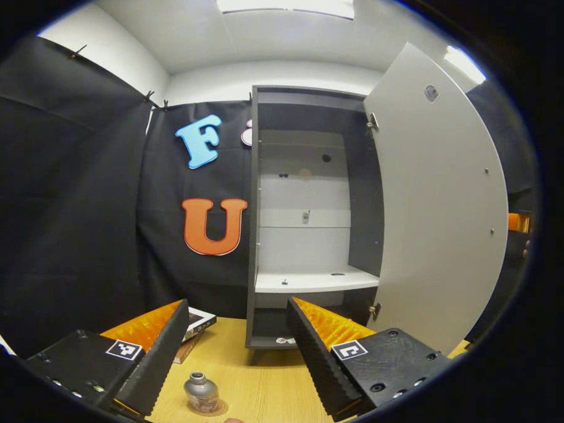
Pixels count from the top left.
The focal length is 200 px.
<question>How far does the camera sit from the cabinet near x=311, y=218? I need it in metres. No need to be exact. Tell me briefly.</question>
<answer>From the viewpoint of this photo, the cabinet near x=311, y=218 is 0.71 m away.</answer>
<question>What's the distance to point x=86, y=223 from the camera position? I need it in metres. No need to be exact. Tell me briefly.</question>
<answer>Point x=86, y=223 lies at roughly 0.52 m from the camera.</answer>
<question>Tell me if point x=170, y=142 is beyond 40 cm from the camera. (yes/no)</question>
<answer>Yes</answer>
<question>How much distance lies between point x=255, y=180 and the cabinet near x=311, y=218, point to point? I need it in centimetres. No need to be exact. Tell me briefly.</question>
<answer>The straight-line distance between point x=255, y=180 and the cabinet near x=311, y=218 is 32 cm.</answer>
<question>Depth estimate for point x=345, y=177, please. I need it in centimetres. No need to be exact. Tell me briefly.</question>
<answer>Point x=345, y=177 sits 75 cm from the camera.</answer>
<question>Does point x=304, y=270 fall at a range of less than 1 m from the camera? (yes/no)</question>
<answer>Yes</answer>
